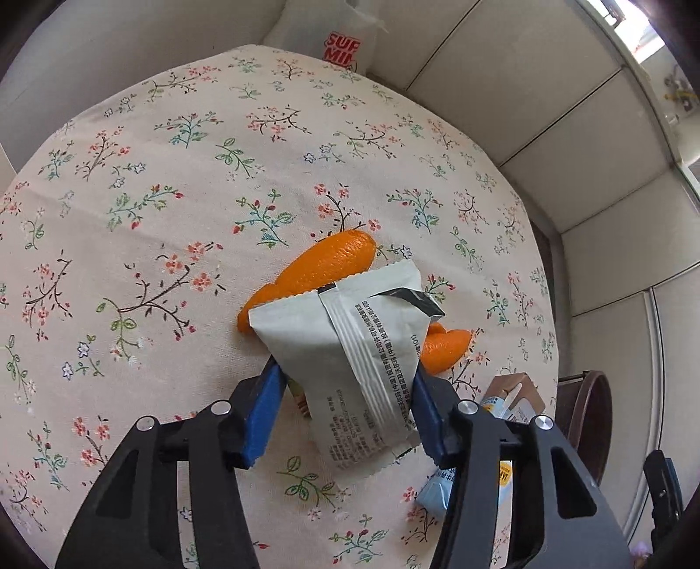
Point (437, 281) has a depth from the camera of 8 in.
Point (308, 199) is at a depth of 7 in.
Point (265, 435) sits 3 in from the camera.
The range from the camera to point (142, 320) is 4 in.
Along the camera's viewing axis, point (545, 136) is 22 in out.
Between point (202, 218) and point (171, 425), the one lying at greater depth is point (202, 218).
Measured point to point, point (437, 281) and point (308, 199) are 4 in apart.
